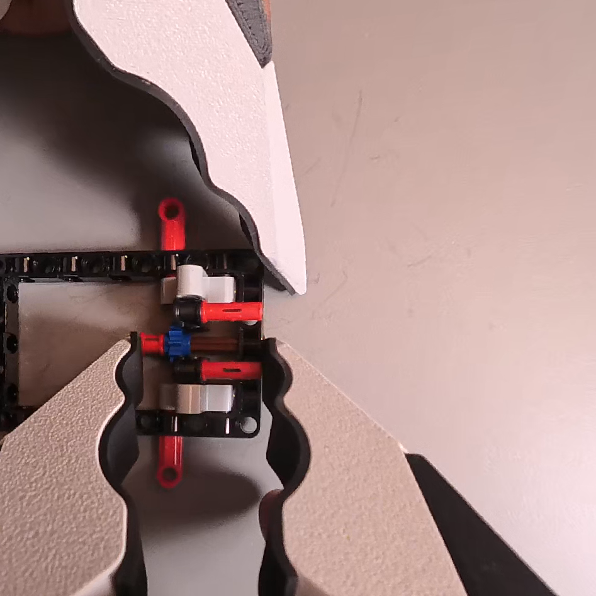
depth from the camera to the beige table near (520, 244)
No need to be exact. 0.17 metres
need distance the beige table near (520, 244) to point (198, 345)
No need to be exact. 0.10 metres
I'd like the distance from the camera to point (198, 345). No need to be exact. 0.15 metres
